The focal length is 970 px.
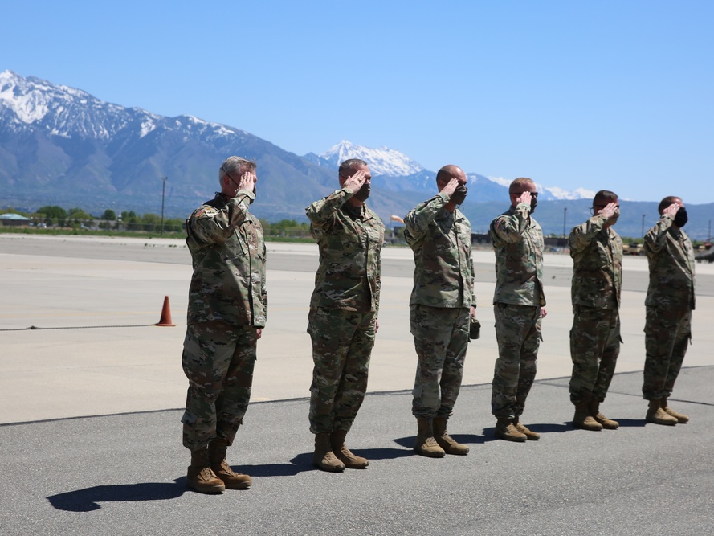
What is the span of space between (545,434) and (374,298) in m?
2.55

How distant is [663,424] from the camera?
30.6 ft

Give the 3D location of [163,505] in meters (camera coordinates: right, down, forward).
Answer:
(-1.19, 1.46, 5.95)

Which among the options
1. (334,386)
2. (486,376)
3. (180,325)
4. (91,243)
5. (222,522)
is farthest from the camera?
(91,243)

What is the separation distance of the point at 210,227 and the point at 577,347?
14.2 ft

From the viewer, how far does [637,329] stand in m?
19.4

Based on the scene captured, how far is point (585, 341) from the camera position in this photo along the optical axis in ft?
29.6

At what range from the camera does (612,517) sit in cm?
609

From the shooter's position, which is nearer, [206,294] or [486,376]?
[206,294]

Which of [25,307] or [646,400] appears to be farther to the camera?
[25,307]

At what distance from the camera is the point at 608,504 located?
6400 millimetres

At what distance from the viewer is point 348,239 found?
7.04 metres

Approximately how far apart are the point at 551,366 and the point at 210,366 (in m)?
8.11

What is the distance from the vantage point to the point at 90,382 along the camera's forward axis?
10514 mm

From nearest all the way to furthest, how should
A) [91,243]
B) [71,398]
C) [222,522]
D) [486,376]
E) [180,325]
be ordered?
1. [222,522]
2. [71,398]
3. [486,376]
4. [180,325]
5. [91,243]

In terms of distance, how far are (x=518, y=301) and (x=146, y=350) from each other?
6657mm

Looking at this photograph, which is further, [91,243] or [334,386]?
[91,243]

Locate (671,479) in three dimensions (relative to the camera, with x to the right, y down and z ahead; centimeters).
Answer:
(229, 154, 710)

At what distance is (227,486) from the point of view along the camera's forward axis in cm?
646

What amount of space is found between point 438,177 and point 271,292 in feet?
59.9

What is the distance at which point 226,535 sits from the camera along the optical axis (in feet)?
17.7

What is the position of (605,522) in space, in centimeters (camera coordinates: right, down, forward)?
(152, 156, 598)

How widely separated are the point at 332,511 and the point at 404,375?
19.7 feet
